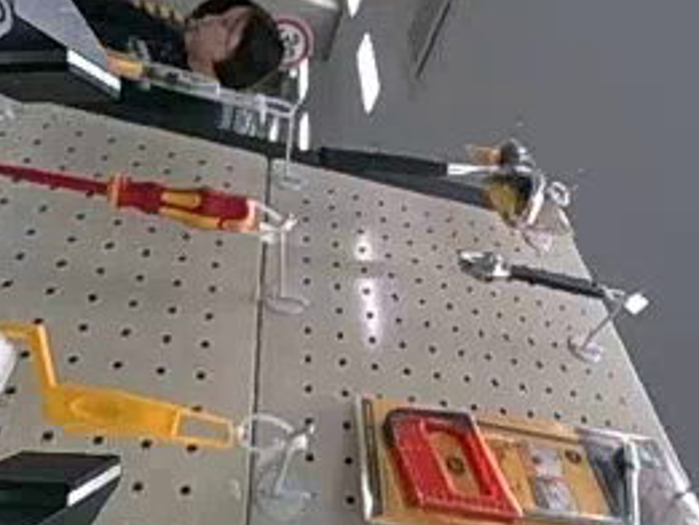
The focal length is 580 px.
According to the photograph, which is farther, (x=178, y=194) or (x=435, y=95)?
(x=435, y=95)

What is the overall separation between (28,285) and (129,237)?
0.091 metres

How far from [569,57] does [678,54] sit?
61.7 cm

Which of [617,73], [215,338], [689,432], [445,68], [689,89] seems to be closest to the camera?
[215,338]

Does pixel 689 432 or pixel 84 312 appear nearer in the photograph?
pixel 84 312

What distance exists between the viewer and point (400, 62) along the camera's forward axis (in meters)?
4.351

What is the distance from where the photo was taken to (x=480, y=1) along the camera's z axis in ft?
10.950

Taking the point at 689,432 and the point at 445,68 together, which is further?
the point at 445,68

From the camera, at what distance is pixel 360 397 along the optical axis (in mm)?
450

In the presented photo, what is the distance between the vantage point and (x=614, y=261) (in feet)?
6.826

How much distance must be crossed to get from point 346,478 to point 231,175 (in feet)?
1.112

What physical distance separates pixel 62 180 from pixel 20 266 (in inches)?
3.64

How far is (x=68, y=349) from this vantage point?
415mm

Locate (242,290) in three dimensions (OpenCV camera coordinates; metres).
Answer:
(-0.091, 0.024, 0.504)

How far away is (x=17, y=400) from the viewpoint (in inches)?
14.92

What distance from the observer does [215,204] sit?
420 millimetres

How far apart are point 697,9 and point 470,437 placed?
207.2cm

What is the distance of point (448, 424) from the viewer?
43.8cm

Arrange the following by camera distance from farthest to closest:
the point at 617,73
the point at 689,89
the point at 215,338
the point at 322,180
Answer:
1. the point at 617,73
2. the point at 689,89
3. the point at 322,180
4. the point at 215,338

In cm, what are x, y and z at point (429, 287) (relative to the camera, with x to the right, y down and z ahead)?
(8.1, 2.6, 58.1)

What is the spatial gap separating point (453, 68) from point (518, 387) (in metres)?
3.315

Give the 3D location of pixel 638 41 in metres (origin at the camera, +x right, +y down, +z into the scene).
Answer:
(1.093, -0.836, 2.139)

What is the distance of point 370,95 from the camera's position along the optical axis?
14.116 ft
